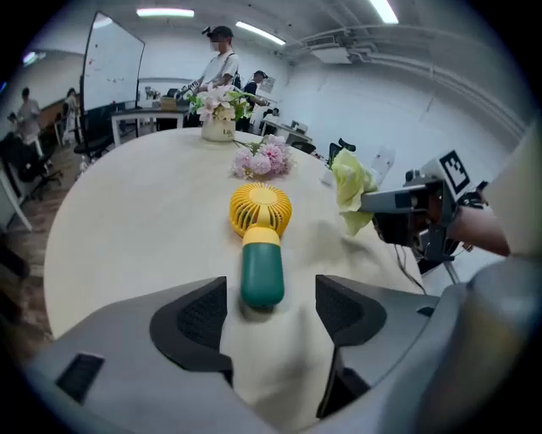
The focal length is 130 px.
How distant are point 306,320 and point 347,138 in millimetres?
3273

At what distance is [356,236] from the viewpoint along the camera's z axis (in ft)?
0.76

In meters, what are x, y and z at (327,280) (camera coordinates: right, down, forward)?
(0.038, 0.043, 0.076)

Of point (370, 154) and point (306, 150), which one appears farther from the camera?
point (306, 150)

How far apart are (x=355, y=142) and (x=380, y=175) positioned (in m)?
0.94

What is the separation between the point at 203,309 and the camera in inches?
2.17

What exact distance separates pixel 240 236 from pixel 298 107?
4.72 metres

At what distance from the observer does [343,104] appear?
218.0 centimetres

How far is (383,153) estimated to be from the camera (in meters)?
1.63

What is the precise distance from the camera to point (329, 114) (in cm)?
253.6

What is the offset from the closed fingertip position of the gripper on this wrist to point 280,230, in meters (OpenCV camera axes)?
(0.002, -0.039, 0.011)

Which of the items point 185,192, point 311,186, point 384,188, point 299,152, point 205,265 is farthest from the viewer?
point 384,188

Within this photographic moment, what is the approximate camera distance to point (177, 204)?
15.7 centimetres

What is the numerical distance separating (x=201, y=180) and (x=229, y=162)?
0.373ft

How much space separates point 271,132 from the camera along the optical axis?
3.53 meters

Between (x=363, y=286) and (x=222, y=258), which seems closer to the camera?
(x=363, y=286)

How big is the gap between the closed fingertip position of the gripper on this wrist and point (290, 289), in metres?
0.03

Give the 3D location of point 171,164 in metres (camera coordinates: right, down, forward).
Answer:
(-0.210, -0.111, 0.223)

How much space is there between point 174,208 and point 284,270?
16.4cm

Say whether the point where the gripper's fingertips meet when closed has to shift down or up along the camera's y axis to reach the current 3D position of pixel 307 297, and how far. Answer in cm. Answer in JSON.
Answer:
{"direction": "down", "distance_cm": 3.3}

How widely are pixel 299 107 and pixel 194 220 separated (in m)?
4.69

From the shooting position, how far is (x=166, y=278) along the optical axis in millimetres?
93

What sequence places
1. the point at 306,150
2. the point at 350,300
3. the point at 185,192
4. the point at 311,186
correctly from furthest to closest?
the point at 306,150, the point at 311,186, the point at 185,192, the point at 350,300

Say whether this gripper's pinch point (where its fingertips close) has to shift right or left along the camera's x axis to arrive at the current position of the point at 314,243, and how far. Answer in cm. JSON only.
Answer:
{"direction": "right", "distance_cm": 5.8}

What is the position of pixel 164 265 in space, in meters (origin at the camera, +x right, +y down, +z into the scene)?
(-0.103, 0.049, 0.100)

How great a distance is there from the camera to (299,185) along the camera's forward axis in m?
0.32
